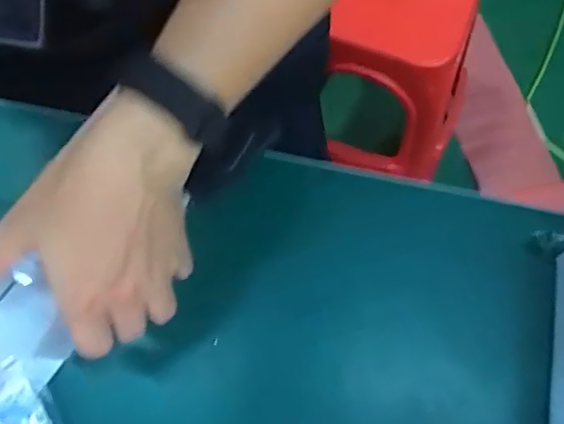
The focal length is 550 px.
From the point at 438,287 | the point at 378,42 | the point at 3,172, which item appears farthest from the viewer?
the point at 378,42

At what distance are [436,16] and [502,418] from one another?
2.256 feet

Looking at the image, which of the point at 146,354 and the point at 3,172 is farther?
the point at 3,172

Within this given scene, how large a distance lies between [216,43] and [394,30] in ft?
2.071

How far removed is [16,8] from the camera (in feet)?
1.227

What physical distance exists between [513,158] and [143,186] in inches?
41.86

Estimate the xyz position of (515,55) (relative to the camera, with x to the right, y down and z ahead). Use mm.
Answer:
(619, -415, 1394)

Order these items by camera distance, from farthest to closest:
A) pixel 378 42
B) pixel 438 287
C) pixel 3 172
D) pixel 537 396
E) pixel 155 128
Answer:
1. pixel 378 42
2. pixel 3 172
3. pixel 438 287
4. pixel 537 396
5. pixel 155 128

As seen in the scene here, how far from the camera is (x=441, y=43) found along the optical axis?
884mm

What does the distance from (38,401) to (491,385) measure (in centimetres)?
31.9

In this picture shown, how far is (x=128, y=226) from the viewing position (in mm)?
294

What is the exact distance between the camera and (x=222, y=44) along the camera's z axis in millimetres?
310

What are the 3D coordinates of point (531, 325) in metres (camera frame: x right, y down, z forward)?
(0.189, 0.086, 0.404)

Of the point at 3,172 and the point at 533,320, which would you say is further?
the point at 3,172

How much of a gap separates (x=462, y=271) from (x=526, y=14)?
120.3 cm

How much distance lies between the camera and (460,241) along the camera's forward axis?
438 mm

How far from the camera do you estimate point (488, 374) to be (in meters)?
0.403

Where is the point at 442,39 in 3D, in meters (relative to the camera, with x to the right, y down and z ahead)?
(0.270, -0.288, 0.886)

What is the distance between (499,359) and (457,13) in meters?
0.671

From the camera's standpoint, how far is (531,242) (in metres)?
0.422

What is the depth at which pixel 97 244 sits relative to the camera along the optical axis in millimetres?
296

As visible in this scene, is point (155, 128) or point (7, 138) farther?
point (7, 138)

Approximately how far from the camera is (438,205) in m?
0.447
